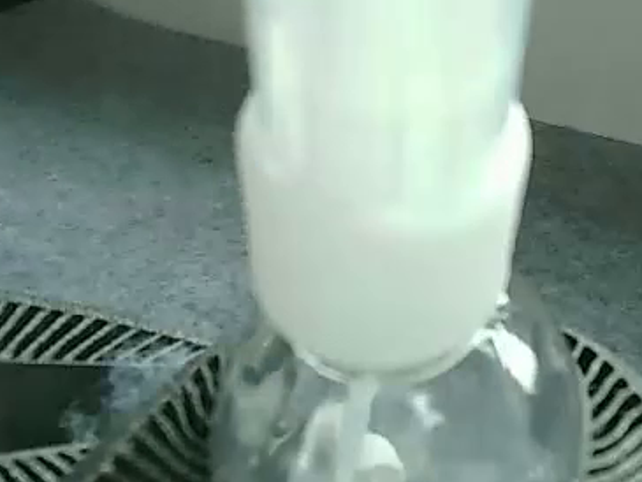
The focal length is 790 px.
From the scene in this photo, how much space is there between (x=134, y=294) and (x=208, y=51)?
0.298 m

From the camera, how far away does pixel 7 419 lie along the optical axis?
5.23 inches

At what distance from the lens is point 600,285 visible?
13.63 inches

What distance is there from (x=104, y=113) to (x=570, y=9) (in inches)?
11.67

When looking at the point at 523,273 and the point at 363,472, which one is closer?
the point at 363,472

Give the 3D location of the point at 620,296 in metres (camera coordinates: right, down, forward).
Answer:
(0.131, 0.025, 0.339)

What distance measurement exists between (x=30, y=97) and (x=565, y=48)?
346 mm

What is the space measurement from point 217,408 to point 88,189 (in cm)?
35.4

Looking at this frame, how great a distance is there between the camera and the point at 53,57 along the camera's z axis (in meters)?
0.604

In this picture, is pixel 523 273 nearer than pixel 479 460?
No

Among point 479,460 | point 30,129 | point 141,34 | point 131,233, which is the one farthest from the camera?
point 141,34

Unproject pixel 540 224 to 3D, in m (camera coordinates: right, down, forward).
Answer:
(0.110, -0.008, 0.388)

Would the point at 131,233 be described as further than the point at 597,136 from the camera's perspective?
No

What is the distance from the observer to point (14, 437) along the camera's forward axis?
0.134 metres

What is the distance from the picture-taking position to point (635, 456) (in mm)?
91

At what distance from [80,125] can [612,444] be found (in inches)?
18.03

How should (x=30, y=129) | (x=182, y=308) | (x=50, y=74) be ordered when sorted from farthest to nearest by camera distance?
(x=50, y=74)
(x=30, y=129)
(x=182, y=308)

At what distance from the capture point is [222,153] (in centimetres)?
46.4

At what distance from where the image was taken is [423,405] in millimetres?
87

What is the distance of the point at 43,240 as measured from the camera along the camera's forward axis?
0.397 m

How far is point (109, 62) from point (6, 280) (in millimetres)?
264

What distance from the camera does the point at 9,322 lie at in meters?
0.139

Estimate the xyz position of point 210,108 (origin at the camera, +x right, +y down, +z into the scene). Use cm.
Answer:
(-7.1, -8.6, 51.7)
